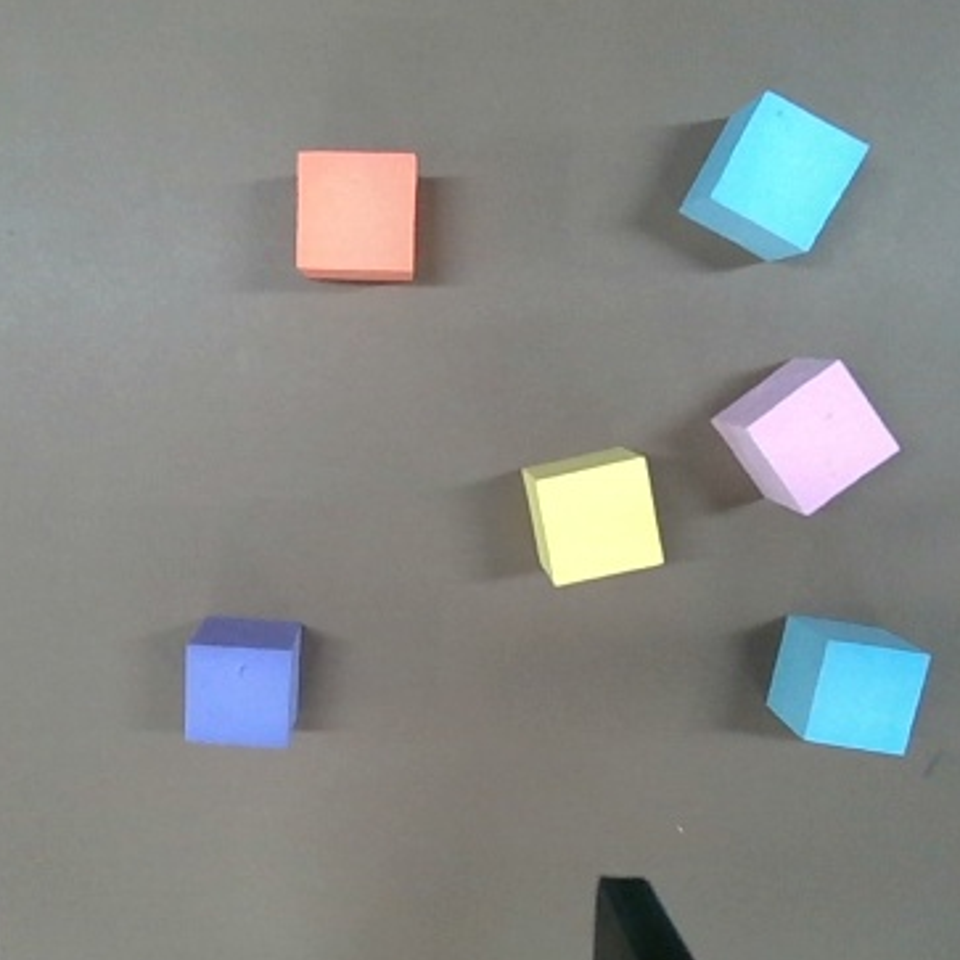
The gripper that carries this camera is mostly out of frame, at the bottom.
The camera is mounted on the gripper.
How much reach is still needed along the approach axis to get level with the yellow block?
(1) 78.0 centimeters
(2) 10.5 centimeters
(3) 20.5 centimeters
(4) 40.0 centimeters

(4) 40.0 centimeters

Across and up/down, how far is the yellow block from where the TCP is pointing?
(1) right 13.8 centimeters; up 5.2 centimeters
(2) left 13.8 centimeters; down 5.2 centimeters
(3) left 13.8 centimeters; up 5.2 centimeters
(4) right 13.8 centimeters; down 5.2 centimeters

(1) right 13.8 centimeters; up 5.2 centimeters

